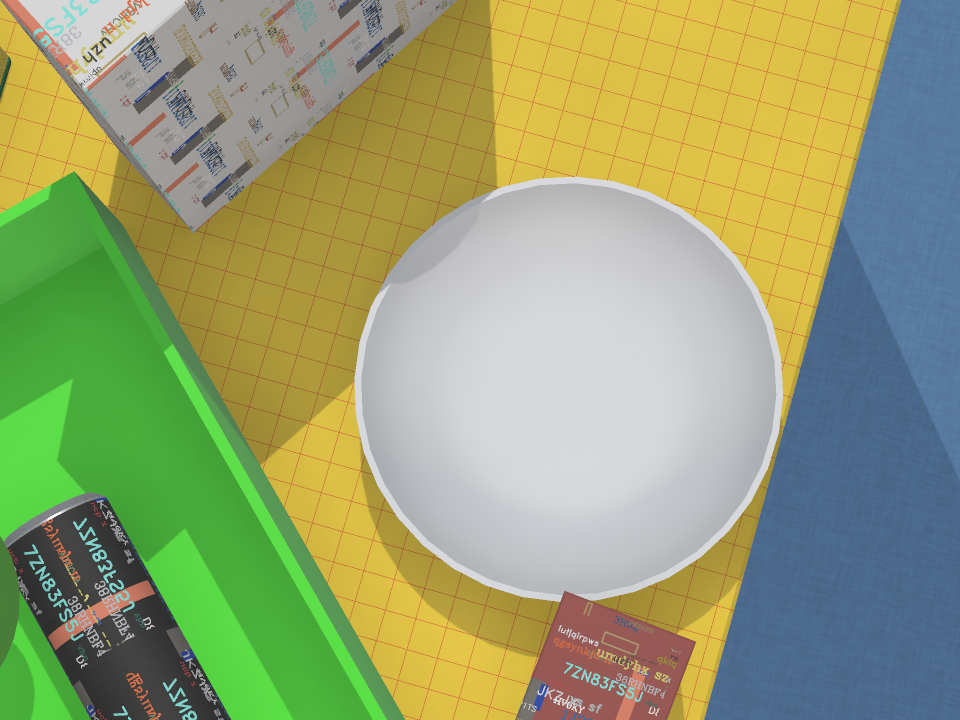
[INFO] d(point [170, 134], the bowl at [568, 389]): 0.24 m
[INFO] the bowl at [568, 389] camera range: 1.16 m
[INFO] point [638, 317] distance to camera: 1.17 m
[INFO] farther item, point [814, 350] vs point [59, 270]: point [814, 350]
